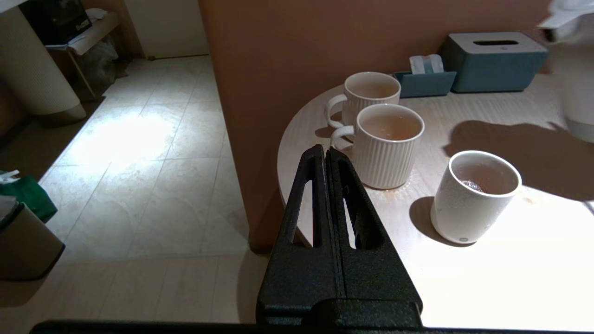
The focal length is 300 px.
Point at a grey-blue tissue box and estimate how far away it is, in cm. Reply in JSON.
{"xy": [495, 59], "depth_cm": 60.9}
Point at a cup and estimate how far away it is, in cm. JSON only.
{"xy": [481, 180], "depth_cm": 37.7}
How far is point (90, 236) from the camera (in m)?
1.283
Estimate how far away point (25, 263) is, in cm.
112.2
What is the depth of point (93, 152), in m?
1.676
